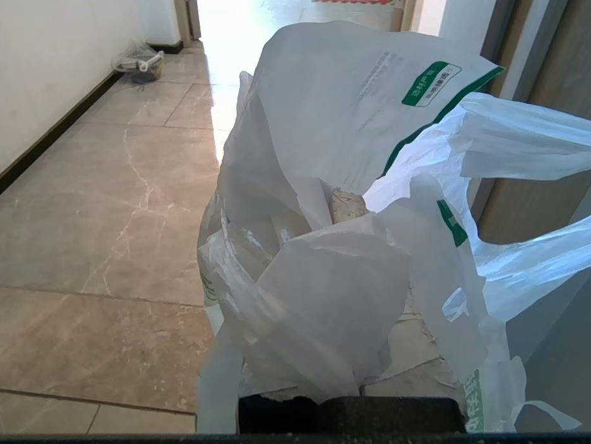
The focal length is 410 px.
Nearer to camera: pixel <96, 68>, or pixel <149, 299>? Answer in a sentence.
Of pixel <96, 68> and pixel <149, 299>, the lower depth value goes to pixel <149, 299>.
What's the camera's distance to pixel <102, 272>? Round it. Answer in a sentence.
The depth of pixel <102, 272> is 3 ft.
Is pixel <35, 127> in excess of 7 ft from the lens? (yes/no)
No
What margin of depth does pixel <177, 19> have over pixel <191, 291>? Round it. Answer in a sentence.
Seen from the camera, pixel <177, 19> lies further off than pixel <191, 291> by about 4 ft.
